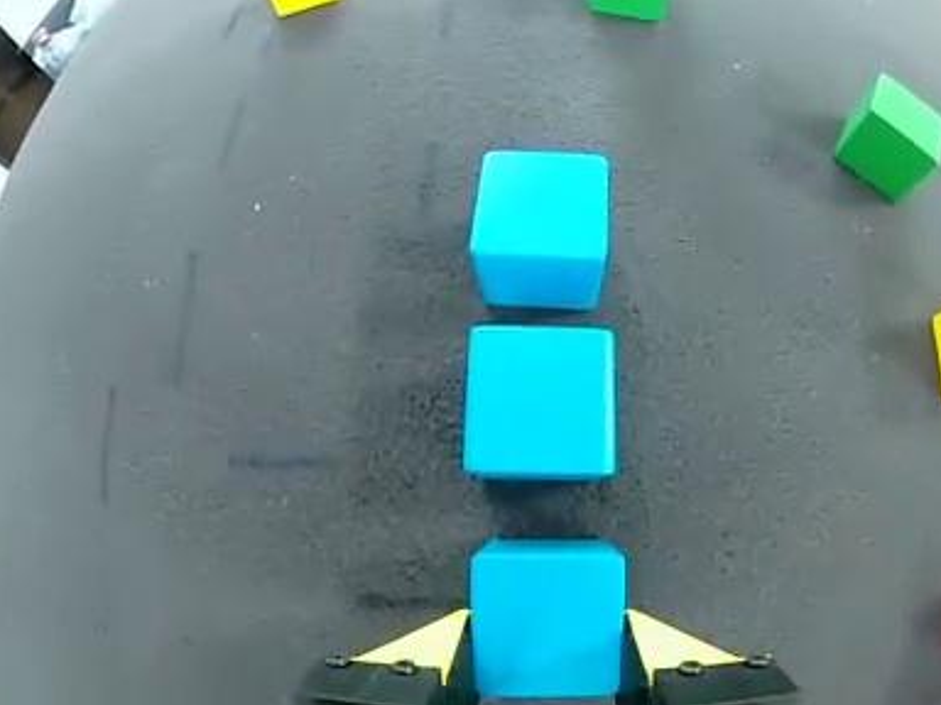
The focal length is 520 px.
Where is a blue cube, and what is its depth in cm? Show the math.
Pixel: (547, 618)
Edges: (471, 620), (626, 620)
Size in the image = 626 − 471 = 155 px
Actual size ≈ 2.9 cm
Depth = focal length × actual size / size in the image = 520 × 2.9 / 155 = 9.7 cm
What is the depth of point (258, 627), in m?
0.12
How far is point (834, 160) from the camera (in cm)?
14.8
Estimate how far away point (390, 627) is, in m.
0.12
